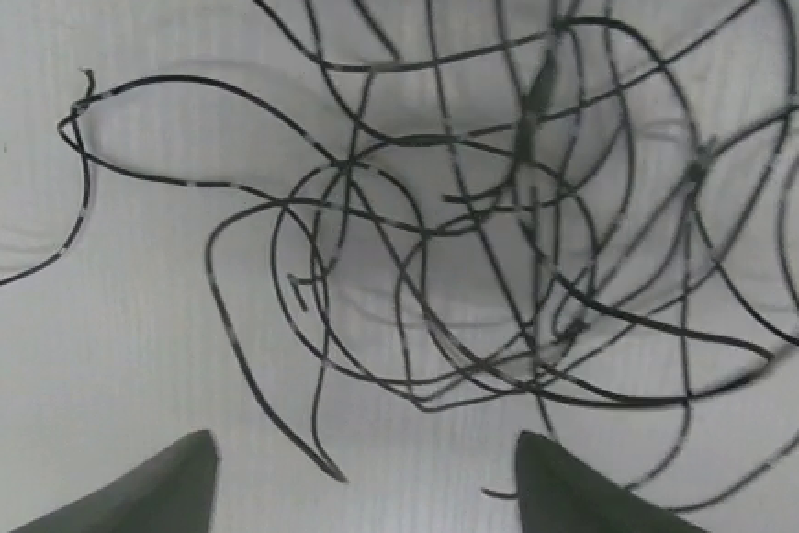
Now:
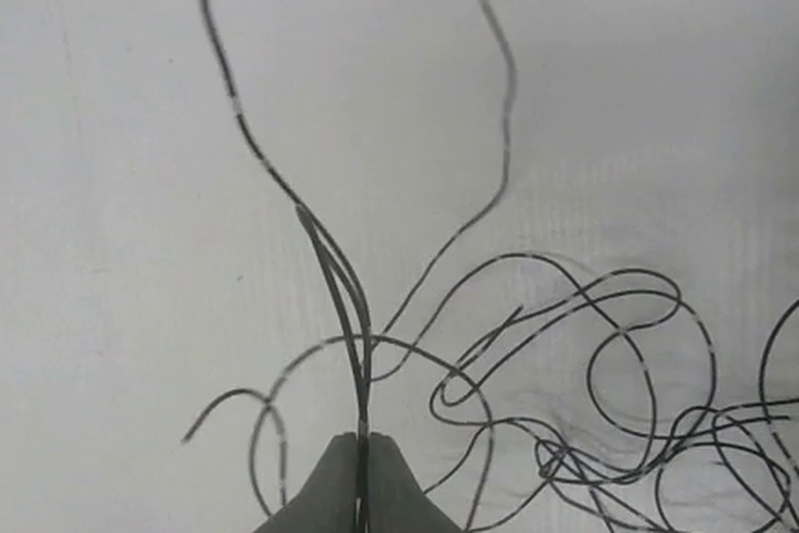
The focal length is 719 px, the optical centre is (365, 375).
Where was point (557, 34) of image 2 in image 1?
out of view
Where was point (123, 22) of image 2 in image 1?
out of view
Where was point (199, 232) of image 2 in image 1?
out of view
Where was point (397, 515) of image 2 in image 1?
on the gripper
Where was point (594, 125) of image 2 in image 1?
out of view
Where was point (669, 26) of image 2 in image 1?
out of view
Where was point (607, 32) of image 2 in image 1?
out of view
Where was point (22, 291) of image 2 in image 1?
out of view
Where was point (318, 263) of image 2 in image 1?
out of view
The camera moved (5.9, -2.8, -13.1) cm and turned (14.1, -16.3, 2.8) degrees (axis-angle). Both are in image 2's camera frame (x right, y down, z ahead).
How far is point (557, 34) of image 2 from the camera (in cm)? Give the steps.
Match in image 1: out of view, so can't triangulate
Estimated depth ≈ 25.7 cm
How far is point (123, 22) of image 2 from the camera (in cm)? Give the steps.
Match in image 1: out of view, so can't triangulate
Estimated depth ≈ 33.0 cm
